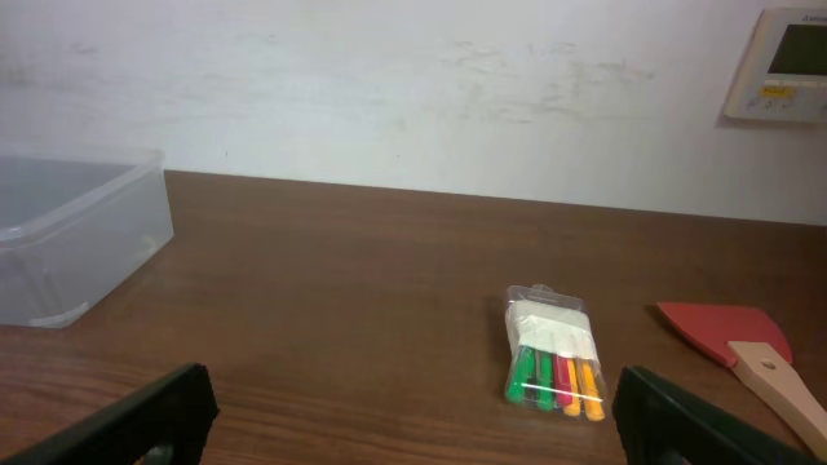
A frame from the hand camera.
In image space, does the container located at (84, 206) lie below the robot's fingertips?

No.

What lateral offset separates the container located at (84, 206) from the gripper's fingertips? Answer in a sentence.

To line the gripper up with the container located at (84, 206), it needs to move 264 mm to the left.

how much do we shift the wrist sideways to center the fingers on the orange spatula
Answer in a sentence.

Lining my fingers up with the orange spatula takes a sideways move of 280 mm to the right.

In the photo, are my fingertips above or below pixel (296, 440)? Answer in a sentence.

The fingertips appear above pixel (296, 440) in the photo.

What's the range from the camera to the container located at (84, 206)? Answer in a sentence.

The z-distance from the camera to the container located at (84, 206) is 336 mm.

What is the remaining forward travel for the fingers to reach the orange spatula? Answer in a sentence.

The gripper's remaining advance to be level with the orange spatula is 222 mm.

